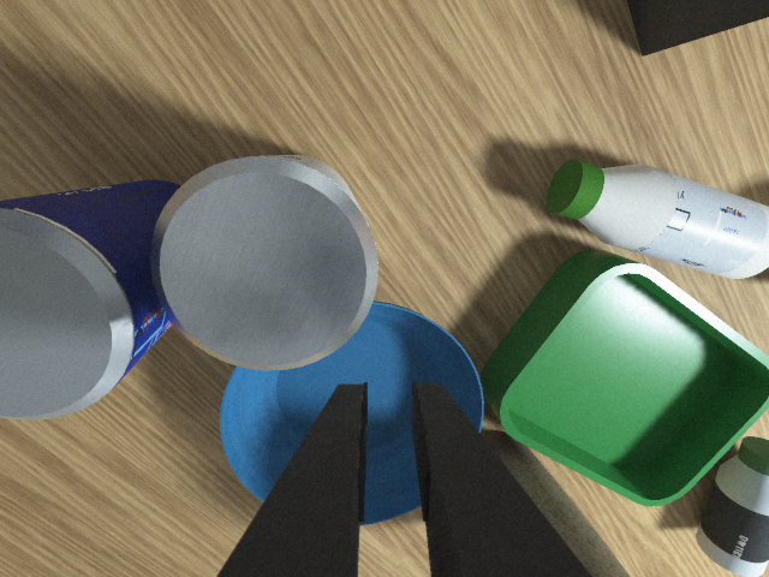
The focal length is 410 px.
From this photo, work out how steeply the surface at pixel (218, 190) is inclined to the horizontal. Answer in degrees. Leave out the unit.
0
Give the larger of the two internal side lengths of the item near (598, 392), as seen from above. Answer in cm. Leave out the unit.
16.2
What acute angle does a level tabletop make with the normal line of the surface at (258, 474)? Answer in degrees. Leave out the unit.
25
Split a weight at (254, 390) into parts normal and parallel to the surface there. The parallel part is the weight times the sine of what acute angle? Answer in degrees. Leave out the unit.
51
